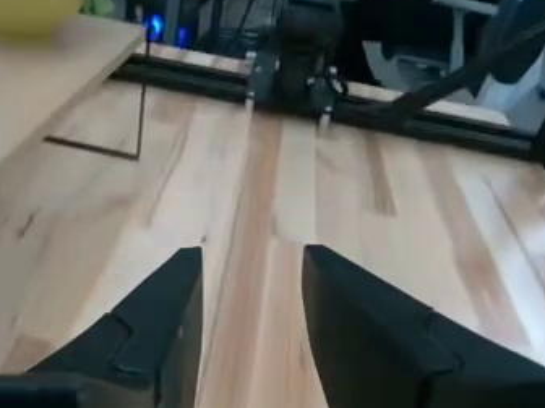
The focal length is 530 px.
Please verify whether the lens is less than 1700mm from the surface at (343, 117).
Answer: yep
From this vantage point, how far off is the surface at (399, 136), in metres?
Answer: 0.759m
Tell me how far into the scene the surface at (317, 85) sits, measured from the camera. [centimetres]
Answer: 75.1cm
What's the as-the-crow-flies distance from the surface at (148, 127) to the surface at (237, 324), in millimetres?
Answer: 324mm
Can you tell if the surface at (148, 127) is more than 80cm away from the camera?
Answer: nope
